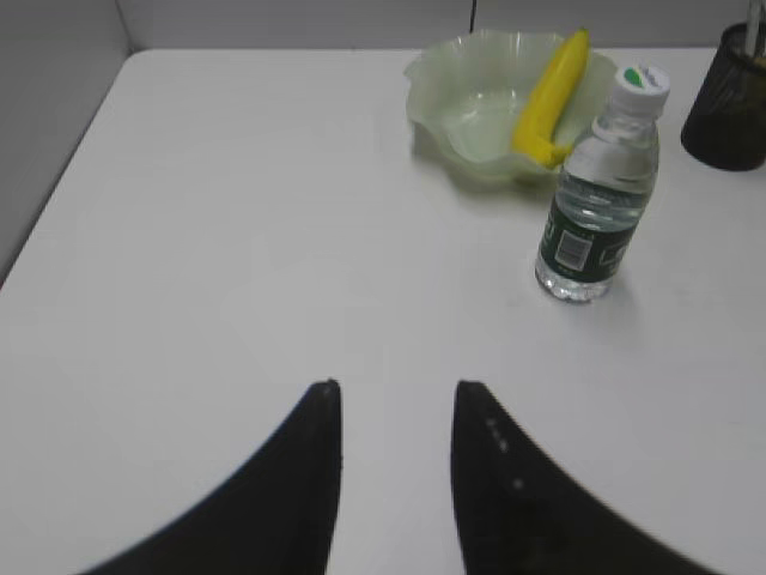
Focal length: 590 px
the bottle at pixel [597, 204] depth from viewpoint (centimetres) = 37.8
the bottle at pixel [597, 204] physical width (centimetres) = 5.8
